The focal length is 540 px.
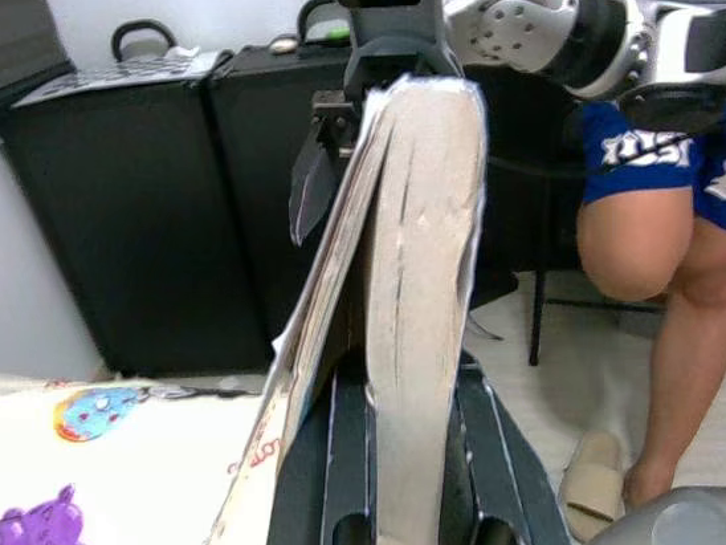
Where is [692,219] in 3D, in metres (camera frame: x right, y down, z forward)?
(0.477, -0.077, 0.780)

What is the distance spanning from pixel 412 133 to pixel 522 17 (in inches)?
11.61

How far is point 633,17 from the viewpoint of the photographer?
0.34 metres

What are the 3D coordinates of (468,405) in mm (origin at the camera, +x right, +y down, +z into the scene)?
(15, 19, 78)

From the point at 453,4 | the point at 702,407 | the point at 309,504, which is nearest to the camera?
the point at 309,504

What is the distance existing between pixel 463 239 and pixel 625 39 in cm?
33.6

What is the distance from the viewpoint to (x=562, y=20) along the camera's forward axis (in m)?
0.33

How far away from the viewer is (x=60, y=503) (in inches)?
23.28

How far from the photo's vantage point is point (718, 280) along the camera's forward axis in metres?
0.86

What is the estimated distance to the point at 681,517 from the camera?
13.75 inches

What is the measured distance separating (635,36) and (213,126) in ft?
2.64

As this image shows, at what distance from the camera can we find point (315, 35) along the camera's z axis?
3.678ft

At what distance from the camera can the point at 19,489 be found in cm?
61.0

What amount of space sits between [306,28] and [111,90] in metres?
0.42

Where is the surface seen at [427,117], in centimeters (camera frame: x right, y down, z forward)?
(0.9, -2.2, 7.7)

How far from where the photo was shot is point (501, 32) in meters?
0.33

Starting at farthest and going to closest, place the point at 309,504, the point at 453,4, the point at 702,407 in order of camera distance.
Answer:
the point at 702,407, the point at 453,4, the point at 309,504

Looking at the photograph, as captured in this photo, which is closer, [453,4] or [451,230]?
[451,230]

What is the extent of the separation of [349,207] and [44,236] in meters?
1.27

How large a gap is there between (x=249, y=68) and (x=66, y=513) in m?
0.76

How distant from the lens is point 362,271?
0.270 feet

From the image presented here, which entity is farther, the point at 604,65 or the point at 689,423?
the point at 689,423
